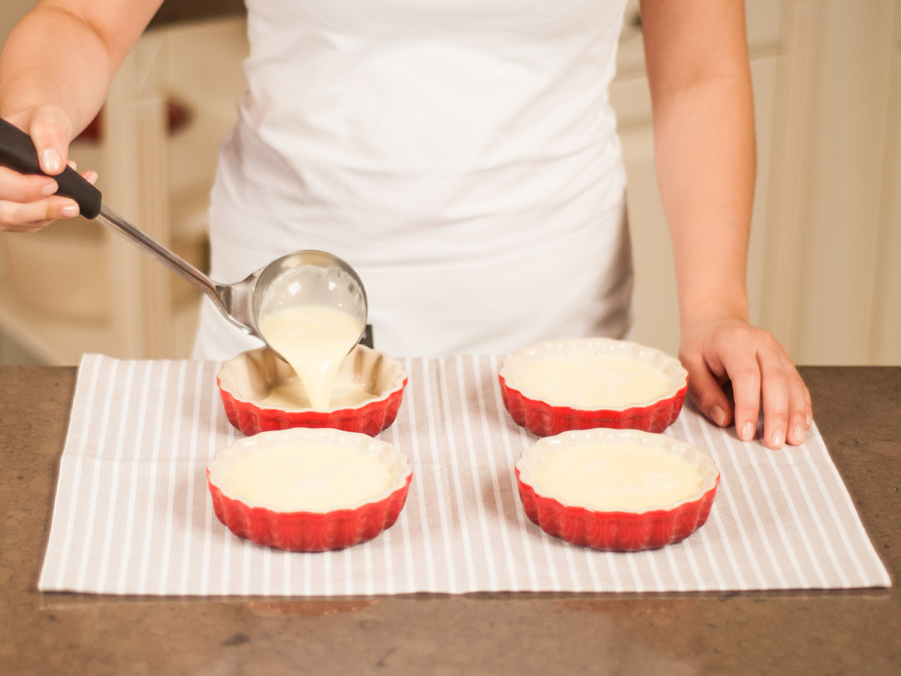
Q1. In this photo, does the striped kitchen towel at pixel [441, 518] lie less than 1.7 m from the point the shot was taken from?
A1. yes

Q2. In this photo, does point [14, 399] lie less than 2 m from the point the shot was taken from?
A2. yes

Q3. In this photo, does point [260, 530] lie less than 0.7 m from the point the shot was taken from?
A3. no

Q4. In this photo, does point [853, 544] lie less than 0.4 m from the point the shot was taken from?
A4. no

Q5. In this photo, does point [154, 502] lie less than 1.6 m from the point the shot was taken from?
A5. yes

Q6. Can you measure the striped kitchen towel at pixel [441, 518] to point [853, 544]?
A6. 9.5 in

